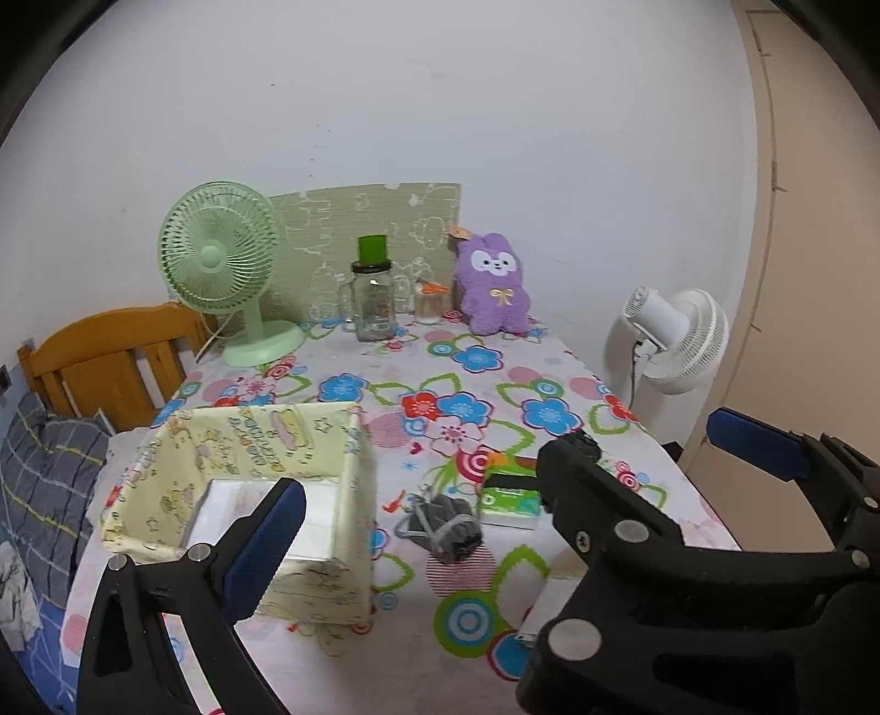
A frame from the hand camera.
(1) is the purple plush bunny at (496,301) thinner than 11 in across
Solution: yes
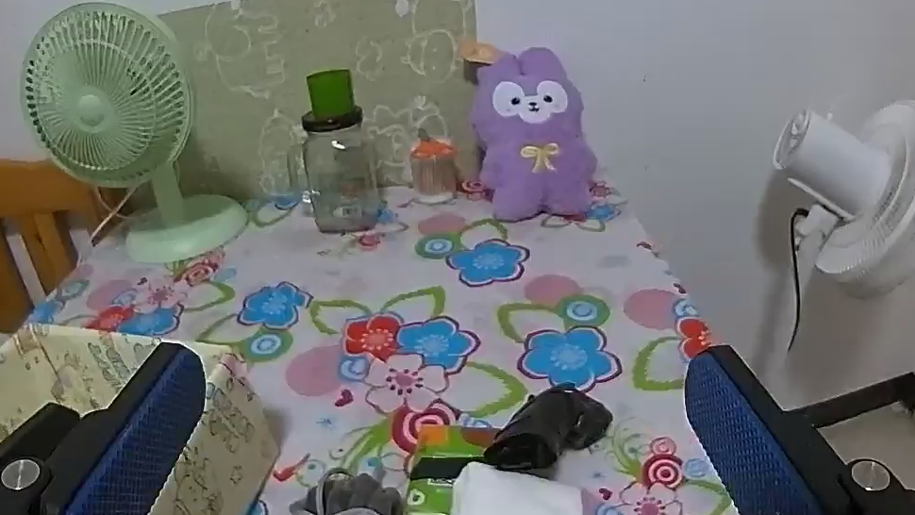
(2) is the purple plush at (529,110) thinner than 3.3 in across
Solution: no
